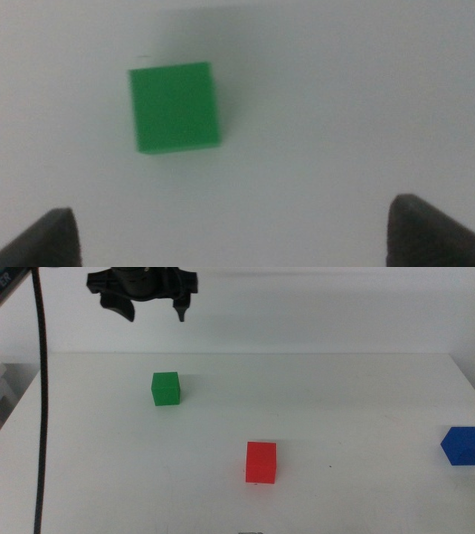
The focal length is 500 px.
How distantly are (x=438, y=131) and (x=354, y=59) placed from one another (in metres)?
0.07

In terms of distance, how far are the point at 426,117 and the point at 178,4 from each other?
0.607 ft

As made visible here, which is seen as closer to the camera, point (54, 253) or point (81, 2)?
point (54, 253)

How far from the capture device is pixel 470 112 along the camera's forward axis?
34.2 centimetres

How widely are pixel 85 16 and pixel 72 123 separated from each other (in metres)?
0.07

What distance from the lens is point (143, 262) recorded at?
332 millimetres

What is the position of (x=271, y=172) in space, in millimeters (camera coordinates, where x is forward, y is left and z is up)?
(338, -23, -26)

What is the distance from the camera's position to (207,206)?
0.34 metres

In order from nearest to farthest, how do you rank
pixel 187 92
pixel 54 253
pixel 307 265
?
pixel 54 253 → pixel 187 92 → pixel 307 265

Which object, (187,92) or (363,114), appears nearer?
(187,92)

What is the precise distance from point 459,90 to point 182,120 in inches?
7.47

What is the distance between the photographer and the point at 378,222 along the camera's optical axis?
33.5cm

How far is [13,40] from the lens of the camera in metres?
0.34

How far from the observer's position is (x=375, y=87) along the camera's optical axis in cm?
34.3

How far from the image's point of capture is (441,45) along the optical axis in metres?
0.35

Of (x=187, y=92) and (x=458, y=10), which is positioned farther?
(x=458, y=10)

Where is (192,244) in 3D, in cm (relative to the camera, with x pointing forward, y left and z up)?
(33.3, 2.9, -7.3)

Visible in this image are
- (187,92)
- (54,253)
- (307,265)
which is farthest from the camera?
(307,265)

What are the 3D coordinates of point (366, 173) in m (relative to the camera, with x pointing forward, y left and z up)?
(0.338, -0.086, -0.027)

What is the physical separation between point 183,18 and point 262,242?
16.1 cm

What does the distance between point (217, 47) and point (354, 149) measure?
0.12m

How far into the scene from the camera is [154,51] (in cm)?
34.5

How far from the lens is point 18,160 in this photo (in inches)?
13.28
